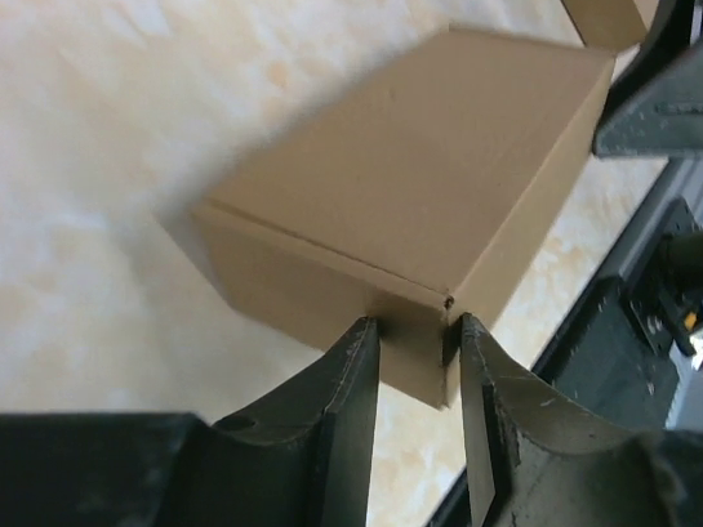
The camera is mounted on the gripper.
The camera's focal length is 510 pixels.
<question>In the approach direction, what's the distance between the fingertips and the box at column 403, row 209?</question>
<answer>I'd say 0.037 metres.</answer>
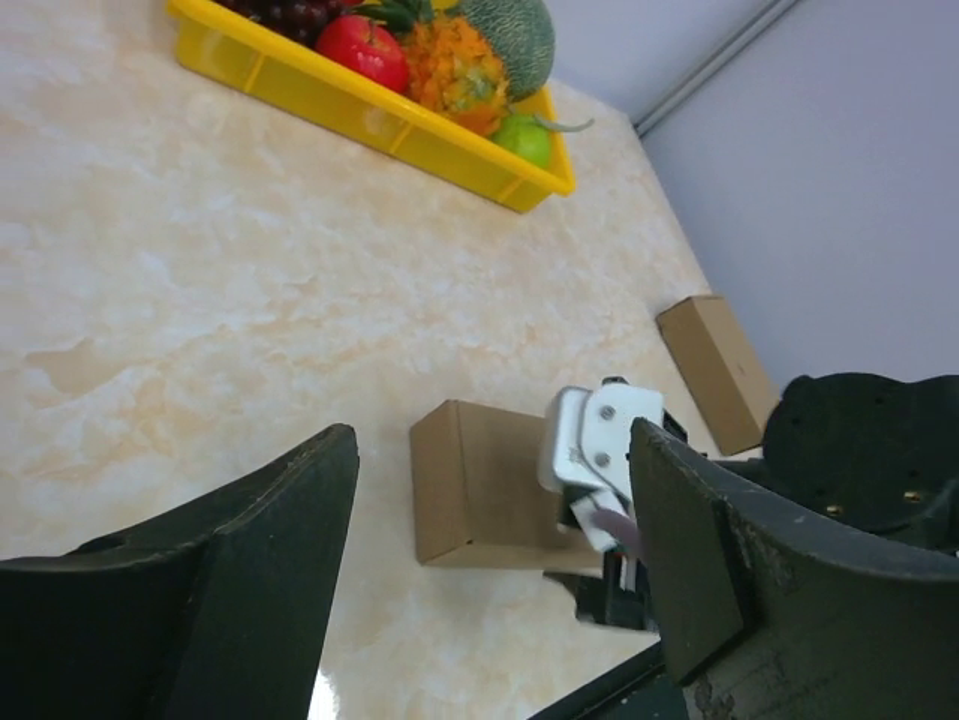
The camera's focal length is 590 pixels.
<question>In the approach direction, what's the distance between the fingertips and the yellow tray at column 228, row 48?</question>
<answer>I'd say 0.345 metres.</answer>
